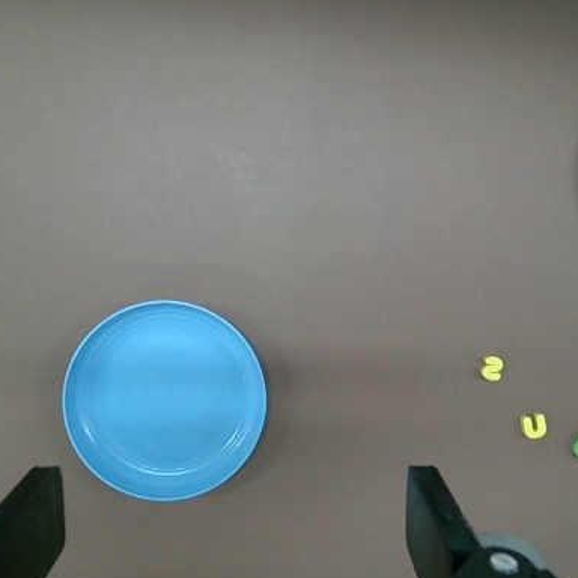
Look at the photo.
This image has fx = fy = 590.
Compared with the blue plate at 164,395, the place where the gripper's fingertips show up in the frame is lower.
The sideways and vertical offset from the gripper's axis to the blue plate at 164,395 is 4.0 inches left and 4.4 inches down.
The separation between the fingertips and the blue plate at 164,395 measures 17.4 inches.
